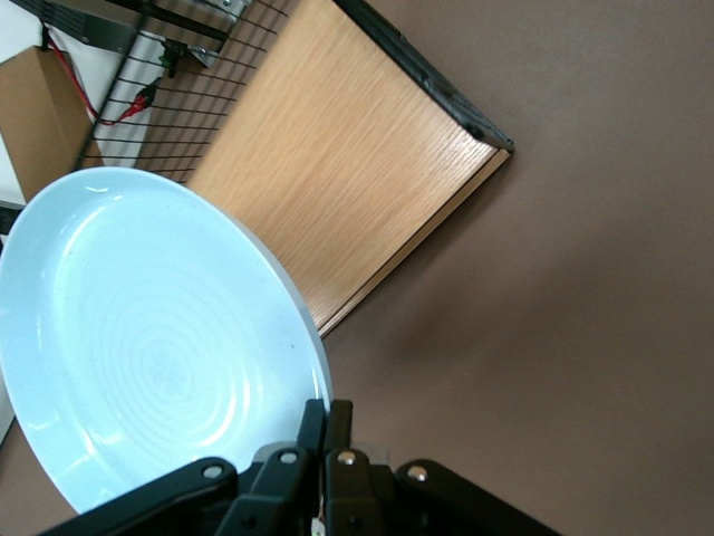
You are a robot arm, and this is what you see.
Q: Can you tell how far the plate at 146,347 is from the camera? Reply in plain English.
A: The camera is separated from the plate at 146,347 by 20.3 centimeters.
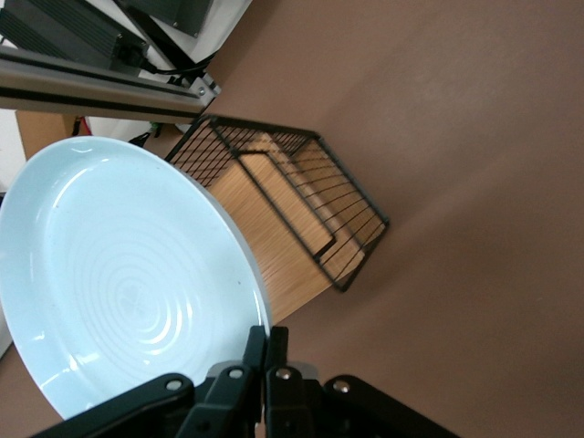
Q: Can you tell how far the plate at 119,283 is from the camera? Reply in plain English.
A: The camera is separated from the plate at 119,283 by 20.6 centimeters.
